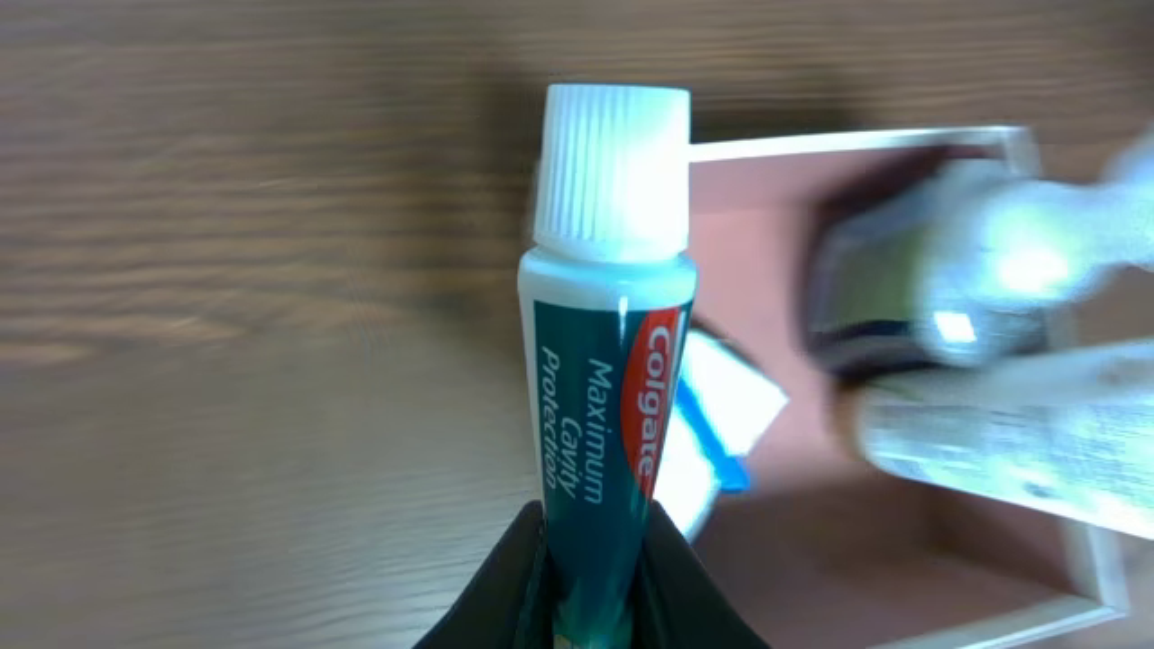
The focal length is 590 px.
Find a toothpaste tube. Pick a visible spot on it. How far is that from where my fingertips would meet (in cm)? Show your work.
Where the fingertips would meet: pixel (575, 533), depth ≈ 9.5 cm
Toothpaste tube: pixel (604, 361), depth ≈ 5.8 cm
Ahead = object depth - fingertip depth = 5.8 - 9.5 = -3.7 cm
Right of the fingertips ≈ 0.3 cm
Down from the fingertips ≈ -3.0 cm
Distance = sqrt(ahead^2 + right^2 + down^2) = sqrt((-3.7)^2 + 0.3^2 + (-3.0)^2) = 4.8 cm
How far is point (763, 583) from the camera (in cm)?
28.5
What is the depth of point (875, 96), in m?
0.328
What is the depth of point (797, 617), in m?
0.247
